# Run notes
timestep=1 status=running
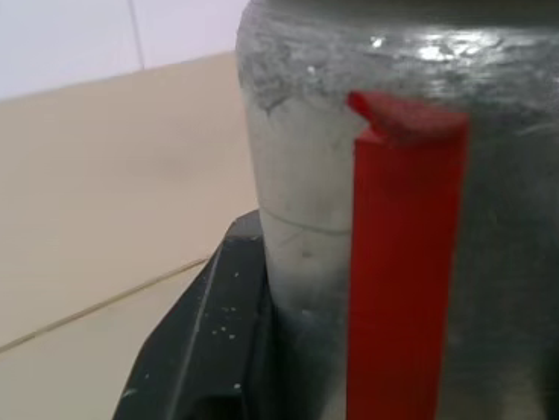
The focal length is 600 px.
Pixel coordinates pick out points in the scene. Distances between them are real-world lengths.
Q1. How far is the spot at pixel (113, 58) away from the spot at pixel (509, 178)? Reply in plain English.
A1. They're about 63.6 centimetres apart.

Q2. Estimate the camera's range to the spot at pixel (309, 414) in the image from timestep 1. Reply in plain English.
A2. About 7.1 centimetres.

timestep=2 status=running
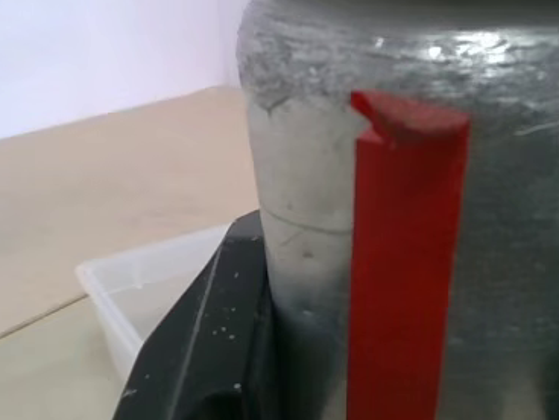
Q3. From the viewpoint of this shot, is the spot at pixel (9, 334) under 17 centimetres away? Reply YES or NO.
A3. NO

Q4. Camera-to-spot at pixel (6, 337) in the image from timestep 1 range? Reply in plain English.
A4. 24.7 centimetres from the camera.

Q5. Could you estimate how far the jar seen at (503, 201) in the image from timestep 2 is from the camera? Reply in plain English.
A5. Close to 5.5 centimetres.

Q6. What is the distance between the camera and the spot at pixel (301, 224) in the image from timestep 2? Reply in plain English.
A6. The depth is 6.2 centimetres.

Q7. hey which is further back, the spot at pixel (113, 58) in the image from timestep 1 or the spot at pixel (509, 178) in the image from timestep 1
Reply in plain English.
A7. I'd go with the spot at pixel (113, 58) in the image from timestep 1.

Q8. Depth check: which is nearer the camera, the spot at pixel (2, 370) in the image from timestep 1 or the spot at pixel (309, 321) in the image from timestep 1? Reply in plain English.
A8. That's the spot at pixel (309, 321) in the image from timestep 1.

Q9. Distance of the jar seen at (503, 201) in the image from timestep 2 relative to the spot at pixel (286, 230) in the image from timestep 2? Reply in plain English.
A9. approx 2.3 centimetres

